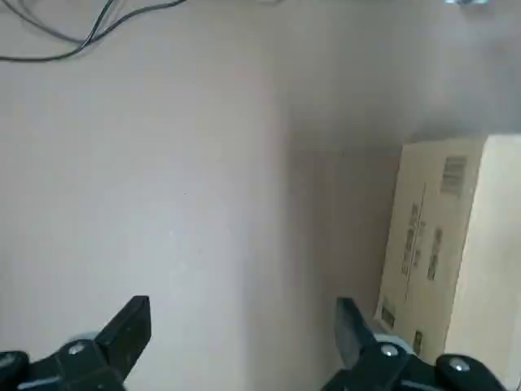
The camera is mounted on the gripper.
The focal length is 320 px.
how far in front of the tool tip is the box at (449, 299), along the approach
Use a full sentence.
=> To be level with the box at (449, 299), the gripper must still advance 25.0 cm.
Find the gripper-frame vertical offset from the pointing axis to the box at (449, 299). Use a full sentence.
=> For the arm to point straight at the box at (449, 299), its up/down shift in the gripper's own frame is 11.3 cm down.
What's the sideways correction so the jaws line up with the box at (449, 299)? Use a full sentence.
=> The lateral shift required before the jaws line up with the box at (449, 299) is 25.2 cm to the right.
